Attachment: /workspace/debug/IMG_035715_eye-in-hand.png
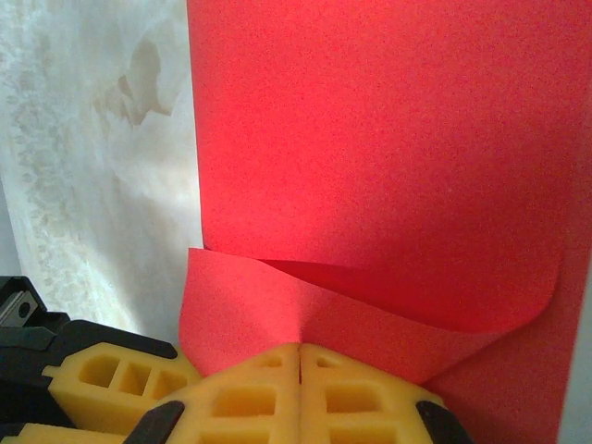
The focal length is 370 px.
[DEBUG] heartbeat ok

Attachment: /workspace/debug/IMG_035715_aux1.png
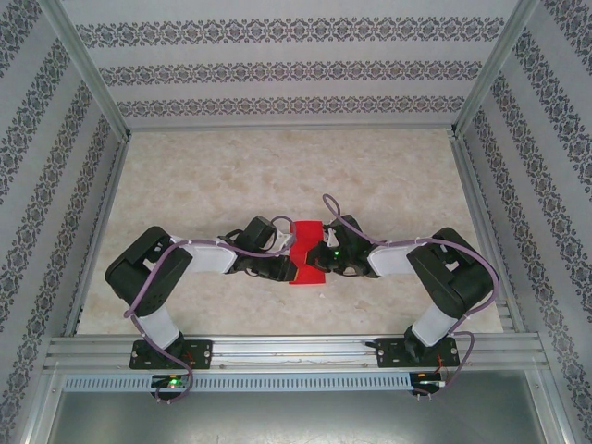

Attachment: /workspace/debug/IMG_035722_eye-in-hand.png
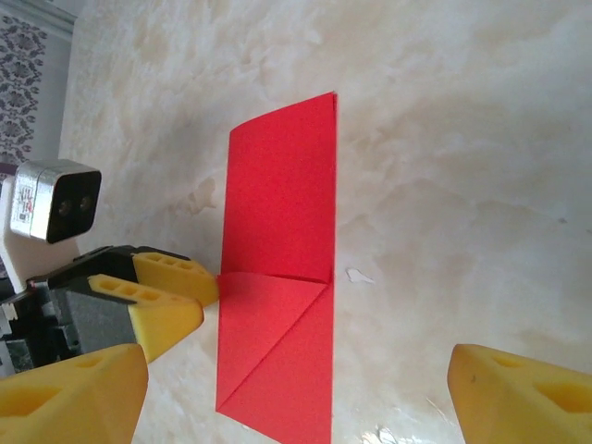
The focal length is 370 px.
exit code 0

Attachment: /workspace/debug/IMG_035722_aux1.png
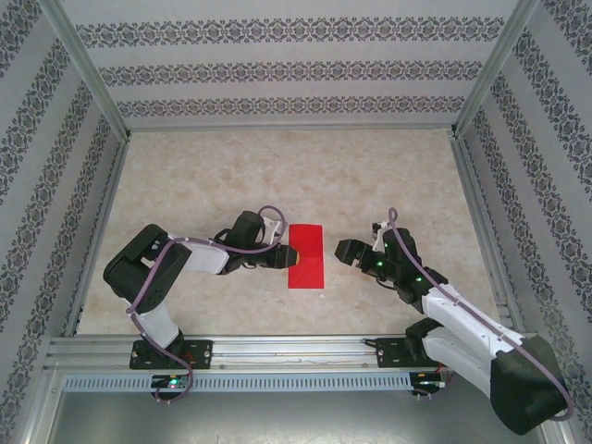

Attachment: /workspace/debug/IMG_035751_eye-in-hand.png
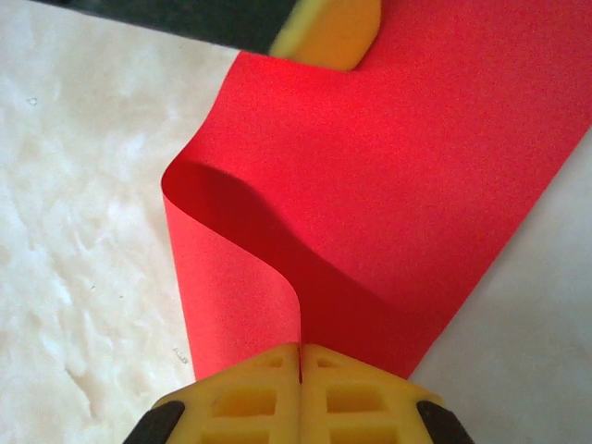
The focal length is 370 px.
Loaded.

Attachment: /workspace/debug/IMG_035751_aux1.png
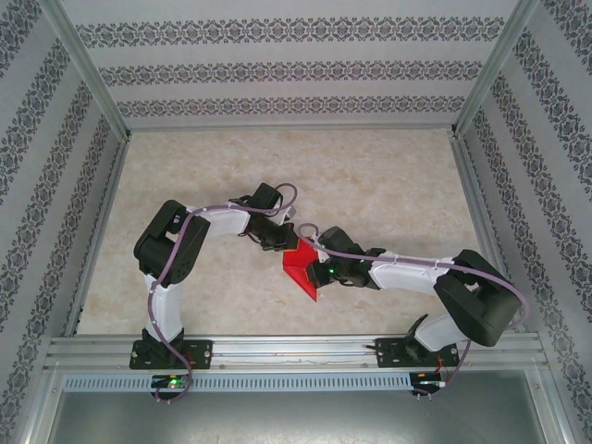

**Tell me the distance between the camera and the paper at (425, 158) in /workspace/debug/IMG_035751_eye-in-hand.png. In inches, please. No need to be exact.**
Approximately 4 inches

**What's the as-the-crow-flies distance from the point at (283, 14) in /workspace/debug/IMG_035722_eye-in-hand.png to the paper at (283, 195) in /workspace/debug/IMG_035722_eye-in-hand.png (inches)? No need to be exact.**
Approximately 5 inches

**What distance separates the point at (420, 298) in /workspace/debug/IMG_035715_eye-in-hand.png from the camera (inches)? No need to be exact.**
Approximately 3 inches

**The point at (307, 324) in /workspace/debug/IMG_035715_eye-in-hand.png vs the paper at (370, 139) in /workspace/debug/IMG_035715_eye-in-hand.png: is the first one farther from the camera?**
Yes

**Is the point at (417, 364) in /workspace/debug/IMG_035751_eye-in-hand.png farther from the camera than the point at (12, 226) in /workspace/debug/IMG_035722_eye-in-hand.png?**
No

